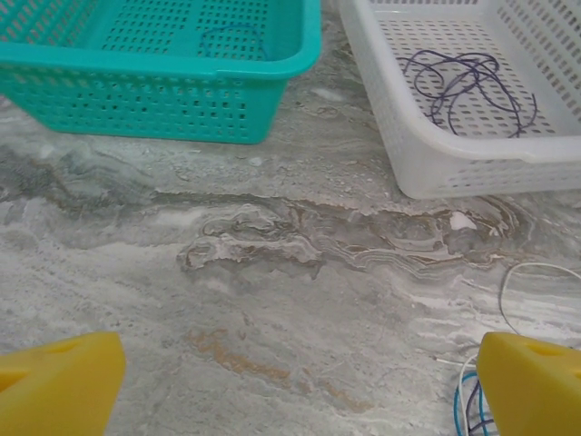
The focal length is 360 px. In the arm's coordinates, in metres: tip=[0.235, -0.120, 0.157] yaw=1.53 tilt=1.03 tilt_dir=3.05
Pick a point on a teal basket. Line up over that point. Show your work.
Teal basket: pixel (163, 100)
Spot straight below the gripper: (277, 408)
Offset right in the image ≈ -0.091 m
Offset up in the image ≈ 0.187 m
Image right, in the arm's axes = (cos(yaw), sin(yaw)) = (cos(1.53), sin(1.53)) = (0.041, 0.999)
Image up, in the arm's axes = (-sin(yaw), cos(yaw)) = (-0.999, 0.041)
Move = offset right × image right + offset up × image up = -0.091 × (0.041, 0.999) + 0.187 × (-0.999, 0.041) = (-0.191, -0.083) m
Goal = tip + move = (0.235, -0.120) + (-0.191, -0.083) = (0.044, -0.203) m
Length of the move = √((-0.191)² + (-0.083)²) = 0.208 m
Lined up before the move (within 0.02 m)? 0.208 ≥ 0.02, so no
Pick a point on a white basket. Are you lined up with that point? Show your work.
White basket: pixel (454, 168)
Spot straight below the gripper: (277, 408)
Offset right in the image ≈ 0.108 m
Offset up in the image ≈ 0.134 m
Image right, in the arm's axes = (cos(yaw), sin(yaw)) = (cos(1.53), sin(1.53)) = (0.041, 0.999)
Image up, in the arm's axes = (-sin(yaw), cos(yaw)) = (-0.999, 0.041)
Move = offset right × image right + offset up × image up = 0.108 × (0.041, 0.999) + 0.134 × (-0.999, 0.041) = (-0.129, 0.113) m
Goal = tip + move = (0.235, -0.120) + (-0.129, 0.113) = (0.106, -0.007) m
Length of the move = √((-0.129)² + 0.113²) = 0.171 m
Lined up (within 0.02 m)? 0.171 ≥ 0.02, so no
